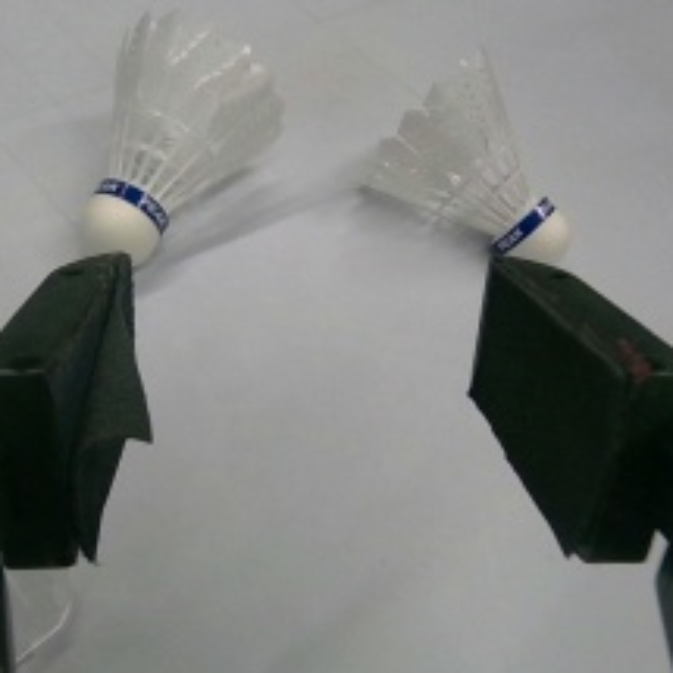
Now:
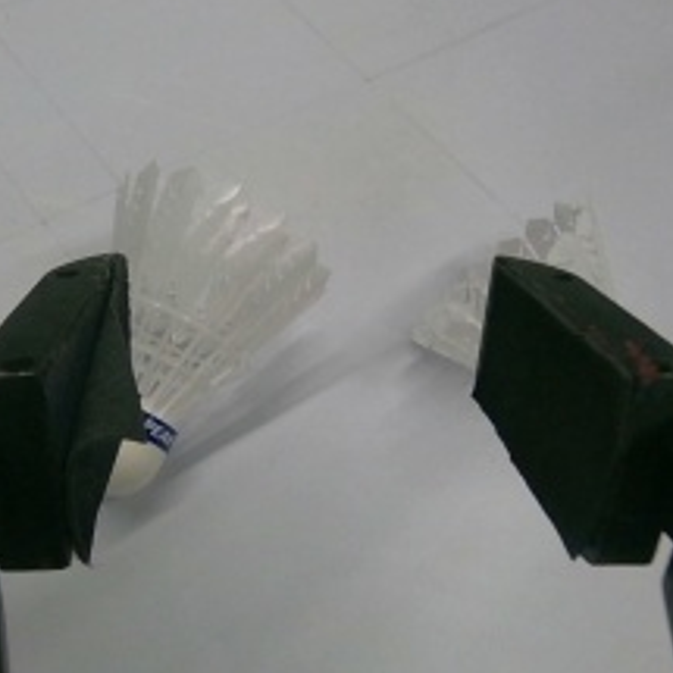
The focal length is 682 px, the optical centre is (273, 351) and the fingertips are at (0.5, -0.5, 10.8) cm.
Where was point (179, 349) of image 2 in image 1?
[169, 144]
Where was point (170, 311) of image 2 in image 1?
[160, 115]
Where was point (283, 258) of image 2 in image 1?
[248, 76]
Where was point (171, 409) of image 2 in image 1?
[165, 195]
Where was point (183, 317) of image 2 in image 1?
[171, 120]
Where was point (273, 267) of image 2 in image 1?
[241, 83]
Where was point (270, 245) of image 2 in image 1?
[238, 67]
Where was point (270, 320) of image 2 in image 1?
[238, 135]
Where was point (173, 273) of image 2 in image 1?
[162, 87]
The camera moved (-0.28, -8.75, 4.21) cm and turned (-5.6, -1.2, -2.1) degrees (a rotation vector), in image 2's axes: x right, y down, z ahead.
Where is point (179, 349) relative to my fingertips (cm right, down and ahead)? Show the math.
Match in image 1: (169, 144)
Lens distortion: small
With the camera's turn undone = (169, 144) rotated by (5.6, 1.2, 2.1) degrees = (189, 66)
Shift in y = 66 − 349 = -283 px
Pixels from centre = 66 − 351 = -285 px
Depth = (focal length × move down − pixels from centre × move ahead) / shift = (682 × (-8.75) − (-285) × 4.21) / (-283) = (-5967.5 − (-1199.85)) / (-283) = -4767.65 / (-283) = 16.8 cm
Right of the camera = (x − centre x) × depth / focal length = (179 − 273) × 16.8 / 682 = -2.3 cm
Down from the camera = (y − centre y) × depth / focal length = (349 − 351) × 16.8 / 682 = 0.0 cm
Offset = (right, down, depth) − fingertips = (-2.3, 0.0, 16.8) − (0.5, -0.5, 10.8) = (-2.8, 0.5, 6.0) cm
Between the fingers? no
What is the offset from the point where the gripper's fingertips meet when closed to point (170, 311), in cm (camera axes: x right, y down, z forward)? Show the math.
Match in image 1: (160, 115)
Lens distortion: small
With the camera's turn undone = (160, 115) rotated by (5.6, 1.2, 2.1) degrees = (181, 34)
Shift in y = 34 − 311 = -277 px
Pixels from centre = 34 − 351 = -317 px
Depth = (focal length × move down − pixels from centre × move ahead) / shift = (682 × (-8.75) − (-317) × 4.21) / (-277) = (-5967.5 − (-1334.57)) / (-277) = -4632.93 / (-277) = 16.7 cm
Right of the camera = (x − centre x) × depth / focal length = (170 − 273) × 16.7 / 682 = -2.5 cm
Down from the camera = (y − centre y) × depth / focal length = (311 − 351) × 16.7 / 682 = -1.0 cm
Offset = (right, down, depth) − fingertips = (-2.5, -1.0, 16.7) − (0.5, -0.5, 10.8) = (-3.0, -0.5, 5.9) cm
Between the fingers? no
